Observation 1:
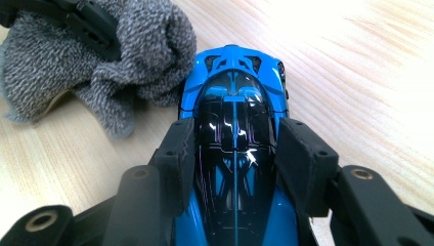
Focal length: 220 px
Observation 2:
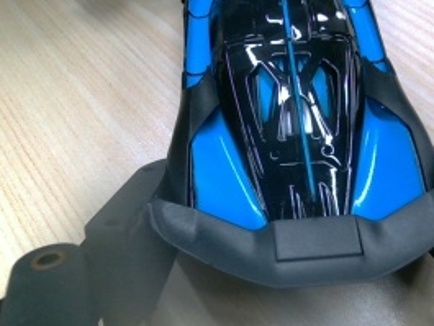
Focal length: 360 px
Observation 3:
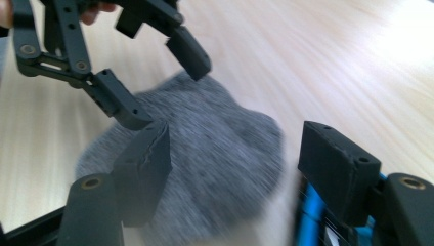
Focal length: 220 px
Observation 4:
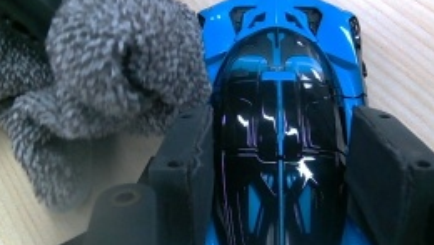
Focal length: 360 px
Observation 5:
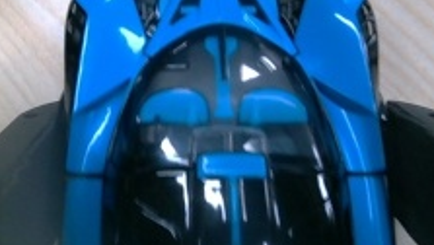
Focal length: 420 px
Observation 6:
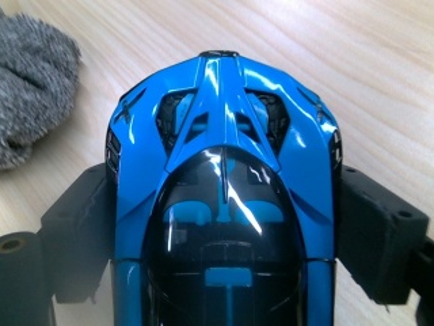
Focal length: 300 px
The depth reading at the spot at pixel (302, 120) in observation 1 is 15.0cm.
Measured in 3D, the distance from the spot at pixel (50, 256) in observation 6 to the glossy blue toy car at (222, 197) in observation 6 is 4.0cm.
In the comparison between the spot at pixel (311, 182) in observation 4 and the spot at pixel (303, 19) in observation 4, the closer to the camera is the spot at pixel (311, 182) in observation 4.
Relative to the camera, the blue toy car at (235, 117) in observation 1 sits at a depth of 9.6cm.
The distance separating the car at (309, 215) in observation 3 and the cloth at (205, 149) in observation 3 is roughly 9.2cm.
